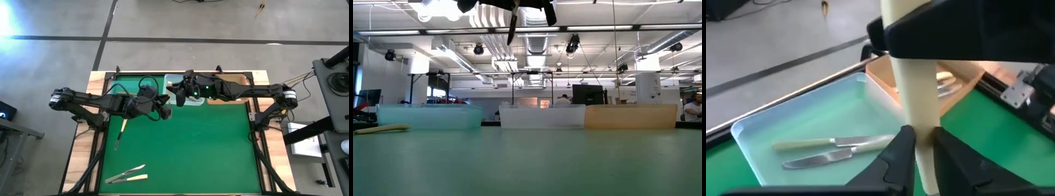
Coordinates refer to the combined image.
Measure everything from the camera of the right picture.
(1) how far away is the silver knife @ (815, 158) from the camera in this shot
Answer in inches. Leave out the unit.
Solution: 16.7
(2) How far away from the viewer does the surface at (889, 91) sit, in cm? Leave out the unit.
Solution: 48.0
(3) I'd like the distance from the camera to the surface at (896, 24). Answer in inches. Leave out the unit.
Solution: 3.4
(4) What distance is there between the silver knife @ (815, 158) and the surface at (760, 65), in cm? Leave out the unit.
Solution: 168.7
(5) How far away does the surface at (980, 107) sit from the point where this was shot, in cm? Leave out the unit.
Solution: 58.2
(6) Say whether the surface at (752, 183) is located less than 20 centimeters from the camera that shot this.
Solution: No
